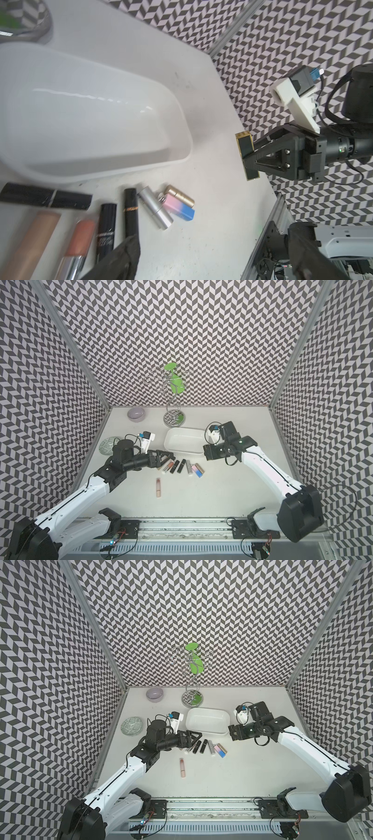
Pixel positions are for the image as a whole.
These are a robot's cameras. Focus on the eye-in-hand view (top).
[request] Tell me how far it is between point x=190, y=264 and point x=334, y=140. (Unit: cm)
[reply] Best guess: 31.3 centimeters.
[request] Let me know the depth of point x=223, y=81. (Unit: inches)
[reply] That's 31.5 inches.
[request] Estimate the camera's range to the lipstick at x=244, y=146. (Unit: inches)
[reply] Approximately 9.3 inches.
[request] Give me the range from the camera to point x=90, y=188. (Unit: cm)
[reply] Looks like 24.6 centimeters.
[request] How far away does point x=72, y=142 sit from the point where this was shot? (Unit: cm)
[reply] Point x=72, y=142 sits about 25.6 centimeters away.
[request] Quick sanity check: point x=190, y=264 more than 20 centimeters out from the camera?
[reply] Yes
